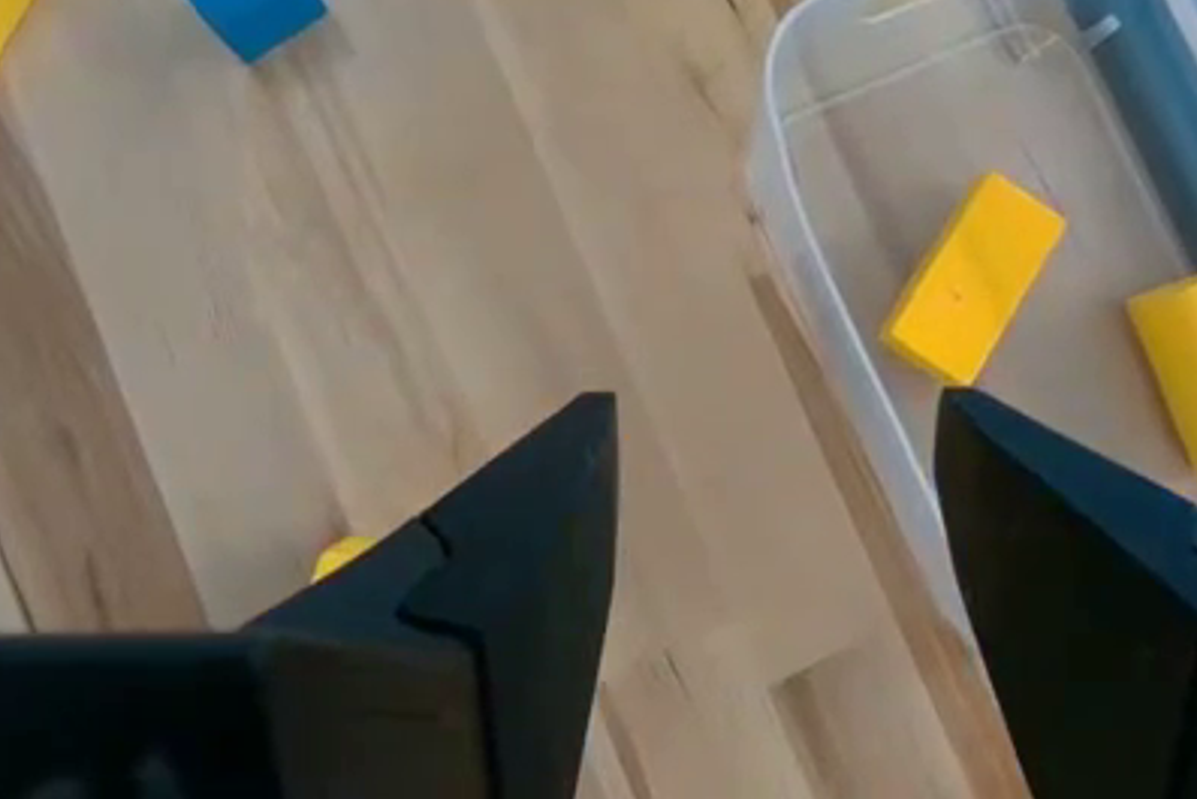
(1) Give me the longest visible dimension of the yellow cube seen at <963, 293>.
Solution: 6.2 cm.
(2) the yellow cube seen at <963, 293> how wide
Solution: 3.1 cm.
